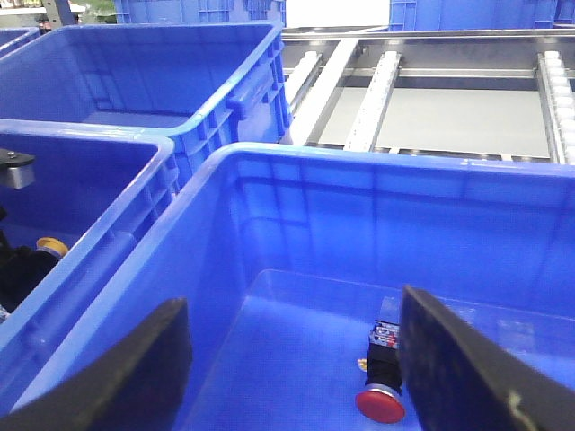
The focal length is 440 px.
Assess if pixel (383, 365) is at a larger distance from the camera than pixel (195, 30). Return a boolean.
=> False
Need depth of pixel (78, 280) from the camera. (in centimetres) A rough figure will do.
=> 30 centimetres.
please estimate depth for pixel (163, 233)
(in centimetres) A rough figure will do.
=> 31 centimetres.
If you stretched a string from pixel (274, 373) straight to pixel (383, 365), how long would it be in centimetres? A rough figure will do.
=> 10 centimetres.
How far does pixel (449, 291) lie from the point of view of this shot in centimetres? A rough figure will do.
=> 40 centimetres.
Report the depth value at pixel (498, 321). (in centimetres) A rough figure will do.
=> 39 centimetres.
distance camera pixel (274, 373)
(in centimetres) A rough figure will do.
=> 38 centimetres.
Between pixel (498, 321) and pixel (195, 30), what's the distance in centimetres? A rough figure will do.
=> 55 centimetres.
